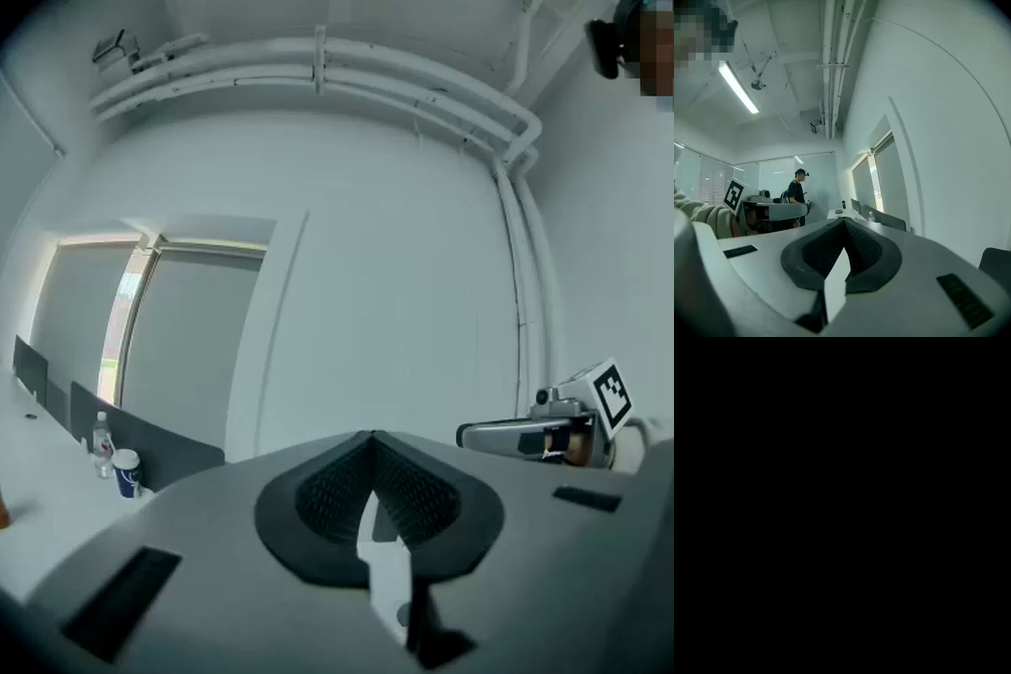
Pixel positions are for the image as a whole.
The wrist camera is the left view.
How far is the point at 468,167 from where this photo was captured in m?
0.897

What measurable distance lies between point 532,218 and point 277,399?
5.176ft

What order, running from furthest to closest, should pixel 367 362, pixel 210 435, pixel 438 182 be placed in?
pixel 438 182 → pixel 210 435 → pixel 367 362

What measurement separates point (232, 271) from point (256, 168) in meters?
0.506

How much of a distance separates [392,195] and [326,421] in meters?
0.966

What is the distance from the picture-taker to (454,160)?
89.7cm

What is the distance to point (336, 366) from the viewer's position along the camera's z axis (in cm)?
64.8

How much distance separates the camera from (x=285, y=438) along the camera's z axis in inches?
23.67

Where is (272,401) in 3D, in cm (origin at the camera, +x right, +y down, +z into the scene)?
(-20.3, 19.8, 62.1)

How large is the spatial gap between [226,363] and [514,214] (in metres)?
1.589

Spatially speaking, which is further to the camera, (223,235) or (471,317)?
(223,235)

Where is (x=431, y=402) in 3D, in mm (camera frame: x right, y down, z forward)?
(318, 230, 635)

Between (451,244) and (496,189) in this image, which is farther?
(496,189)

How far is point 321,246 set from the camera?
2.379 ft

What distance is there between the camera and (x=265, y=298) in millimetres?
652

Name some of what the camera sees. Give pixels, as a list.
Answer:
- cup (124, 471)

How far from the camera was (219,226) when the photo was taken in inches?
30.96

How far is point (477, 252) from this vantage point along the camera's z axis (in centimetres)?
76.2
